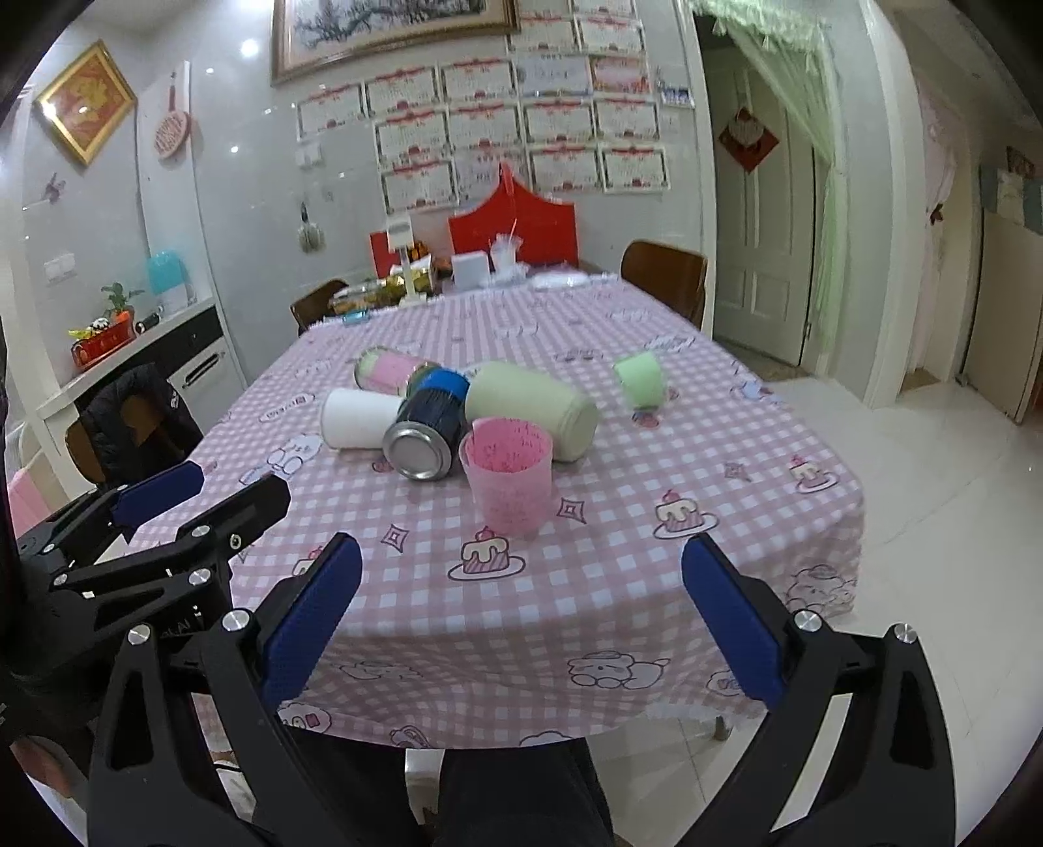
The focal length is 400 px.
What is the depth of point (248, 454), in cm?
44.3
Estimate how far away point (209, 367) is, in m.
1.26
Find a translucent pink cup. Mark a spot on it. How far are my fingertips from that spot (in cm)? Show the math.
Where the fingertips would meet: pixel (522, 535), depth ~ 12.9 cm
Translucent pink cup: pixel (509, 476), depth ~ 26.2 cm
Forward = object depth - fingertip depth = 26.2 - 12.9 = 13.3 cm
Right of the fingertips ~ -0.7 cm
Down from the fingertips ~ -0.3 cm
Straight-line distance = sqrt(forward**2 + right**2 + down**2) = sqrt(13.3**2 + (-0.7)**2 + (-0.3)**2) = 13.3 cm
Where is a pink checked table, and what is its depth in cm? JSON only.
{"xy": [620, 574], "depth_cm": 25.5}
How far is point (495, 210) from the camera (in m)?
1.15
